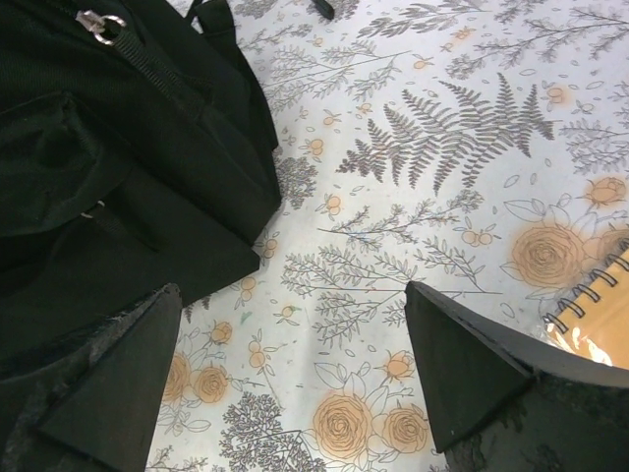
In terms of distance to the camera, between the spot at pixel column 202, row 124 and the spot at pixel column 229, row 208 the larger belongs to the spot at pixel column 229, row 208.
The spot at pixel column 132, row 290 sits 286 mm from the camera.
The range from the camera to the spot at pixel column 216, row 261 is 303 mm.
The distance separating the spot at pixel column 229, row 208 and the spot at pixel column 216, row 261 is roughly 44 mm.
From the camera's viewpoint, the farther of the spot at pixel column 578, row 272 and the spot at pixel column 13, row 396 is the spot at pixel column 578, row 272.
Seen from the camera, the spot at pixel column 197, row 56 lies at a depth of 269 mm.
